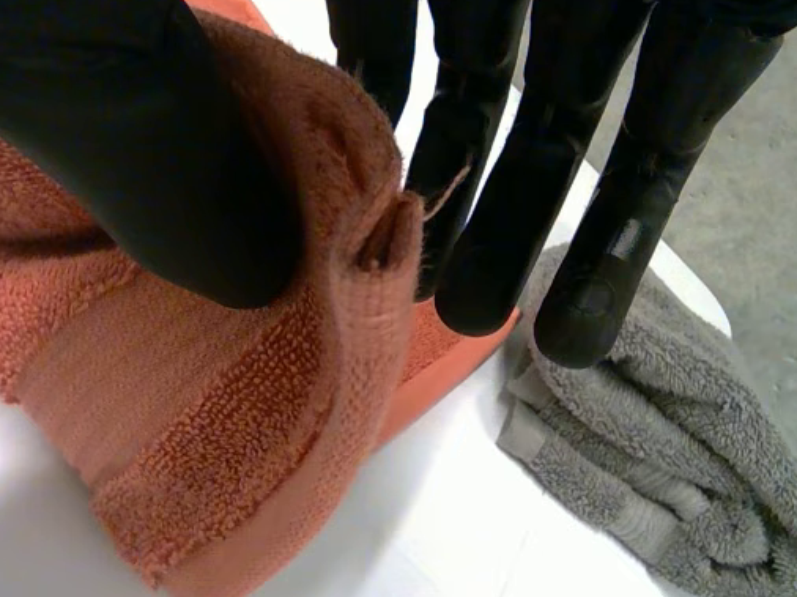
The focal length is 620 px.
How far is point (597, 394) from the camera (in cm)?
27.1
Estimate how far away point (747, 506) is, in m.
0.283
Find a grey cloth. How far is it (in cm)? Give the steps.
Pixel: (659, 444)
Endpoints: (618, 539), (749, 386)
Size in pixels = √((749 − 618)² + (539 − 386)²) = 201 px
Actual size ≈ 9.4 cm
Distance from the camera = focal length × actual size / size in pixels = 620 × 9.4 / 201 = 29.0 cm
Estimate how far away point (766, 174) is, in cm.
58.9
